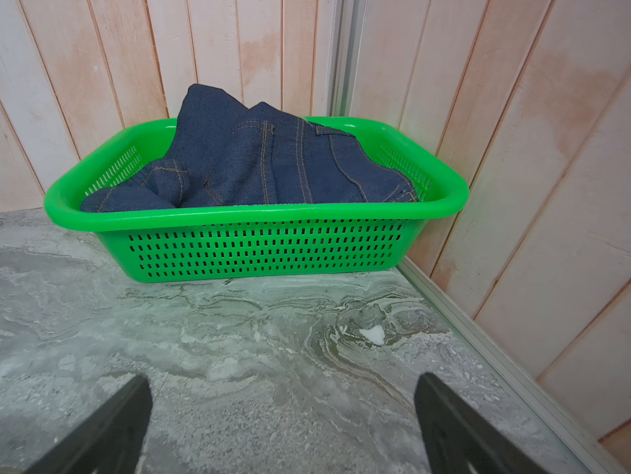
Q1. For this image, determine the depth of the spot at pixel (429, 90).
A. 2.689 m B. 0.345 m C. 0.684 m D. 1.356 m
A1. B.

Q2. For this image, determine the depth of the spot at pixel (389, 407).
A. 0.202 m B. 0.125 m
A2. A.

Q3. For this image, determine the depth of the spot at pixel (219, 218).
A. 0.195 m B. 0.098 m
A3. A.

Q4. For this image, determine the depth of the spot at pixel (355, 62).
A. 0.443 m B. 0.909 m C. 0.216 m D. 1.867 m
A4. A.

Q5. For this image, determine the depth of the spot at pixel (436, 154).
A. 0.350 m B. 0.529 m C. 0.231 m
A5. A.

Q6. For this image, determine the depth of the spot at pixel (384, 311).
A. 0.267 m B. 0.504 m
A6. A.

